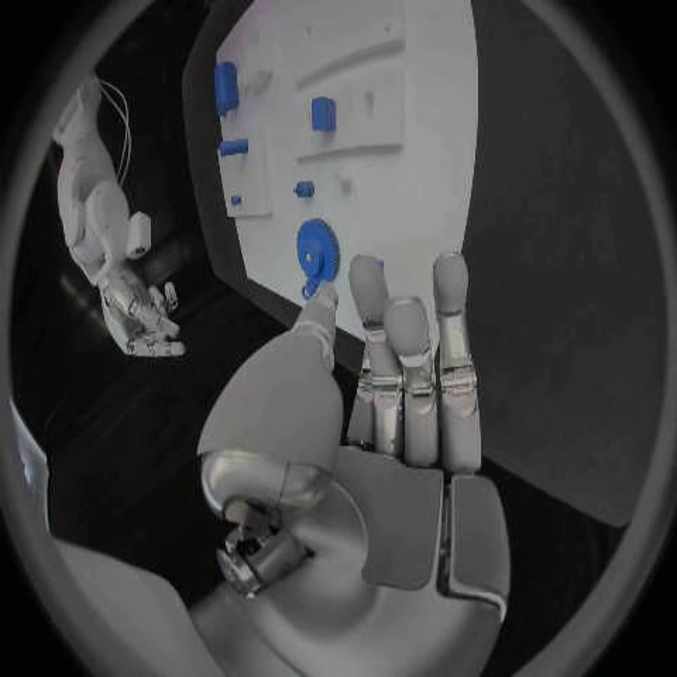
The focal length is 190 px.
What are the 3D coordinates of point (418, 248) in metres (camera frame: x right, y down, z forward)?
(0.063, -0.059, 0.145)

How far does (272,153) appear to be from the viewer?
0.602ft

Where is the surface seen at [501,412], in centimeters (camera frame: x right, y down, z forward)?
(16.7, 6.1, 15.4)

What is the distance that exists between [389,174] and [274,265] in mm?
223

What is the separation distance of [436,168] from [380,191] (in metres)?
0.049

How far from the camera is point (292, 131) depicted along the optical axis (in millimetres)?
155

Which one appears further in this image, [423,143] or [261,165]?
[261,165]

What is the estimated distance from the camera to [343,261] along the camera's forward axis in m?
0.203

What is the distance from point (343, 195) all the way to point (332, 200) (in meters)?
0.015

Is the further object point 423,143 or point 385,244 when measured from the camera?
point 385,244

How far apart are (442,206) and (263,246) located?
0.271 meters

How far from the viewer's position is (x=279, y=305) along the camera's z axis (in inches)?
13.89

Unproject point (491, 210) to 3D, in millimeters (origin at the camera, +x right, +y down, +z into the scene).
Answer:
(103, -70, 97)

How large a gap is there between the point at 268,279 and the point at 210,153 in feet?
0.911

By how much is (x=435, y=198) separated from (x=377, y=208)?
0.166 ft

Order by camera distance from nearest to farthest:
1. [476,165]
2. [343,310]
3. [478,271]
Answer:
[476,165] → [478,271] → [343,310]

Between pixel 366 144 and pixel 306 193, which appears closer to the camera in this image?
pixel 366 144

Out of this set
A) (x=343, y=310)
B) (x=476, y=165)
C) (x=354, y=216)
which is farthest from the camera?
(x=343, y=310)

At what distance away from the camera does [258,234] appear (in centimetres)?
28.2

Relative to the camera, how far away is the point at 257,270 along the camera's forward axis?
34.1 cm

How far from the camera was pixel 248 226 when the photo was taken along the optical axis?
0.952ft

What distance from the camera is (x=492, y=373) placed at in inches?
5.81

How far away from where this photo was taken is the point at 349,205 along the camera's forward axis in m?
0.165
